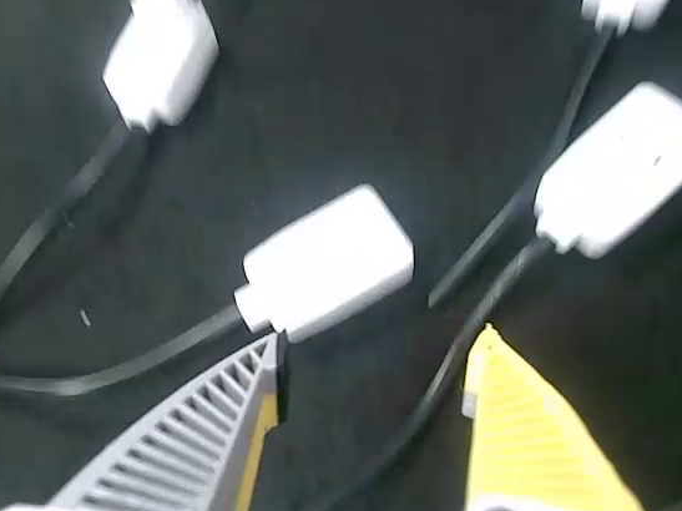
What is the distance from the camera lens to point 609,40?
0.648 ft

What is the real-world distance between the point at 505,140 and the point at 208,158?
10.5 cm

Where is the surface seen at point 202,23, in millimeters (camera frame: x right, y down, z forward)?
(-54, -91, 220)

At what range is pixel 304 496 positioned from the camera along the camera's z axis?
0.549ft

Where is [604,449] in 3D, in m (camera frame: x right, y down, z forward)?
(0.073, 0.054, 0.162)

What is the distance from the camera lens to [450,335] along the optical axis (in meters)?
0.176

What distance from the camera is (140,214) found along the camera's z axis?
203 mm

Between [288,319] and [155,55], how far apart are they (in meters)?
0.118

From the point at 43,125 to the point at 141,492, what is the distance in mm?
190

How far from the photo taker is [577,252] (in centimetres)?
17.9

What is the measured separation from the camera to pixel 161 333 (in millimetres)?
188

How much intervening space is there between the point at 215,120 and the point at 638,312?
0.156m

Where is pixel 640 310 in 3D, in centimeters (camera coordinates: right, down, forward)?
(8.8, 1.6, 17.2)

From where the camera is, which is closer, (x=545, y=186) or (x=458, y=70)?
(x=545, y=186)

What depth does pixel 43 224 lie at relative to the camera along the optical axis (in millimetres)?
207

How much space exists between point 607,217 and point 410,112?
0.243ft

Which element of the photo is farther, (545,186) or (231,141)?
(231,141)

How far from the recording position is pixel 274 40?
22.0 cm

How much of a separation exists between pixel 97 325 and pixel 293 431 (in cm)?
7.7

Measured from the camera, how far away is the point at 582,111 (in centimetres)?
19.4
